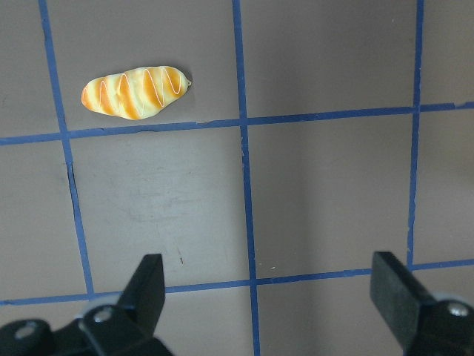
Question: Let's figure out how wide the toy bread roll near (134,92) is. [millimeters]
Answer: 60

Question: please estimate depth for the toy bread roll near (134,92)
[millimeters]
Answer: 421

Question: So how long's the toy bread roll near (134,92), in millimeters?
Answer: 136

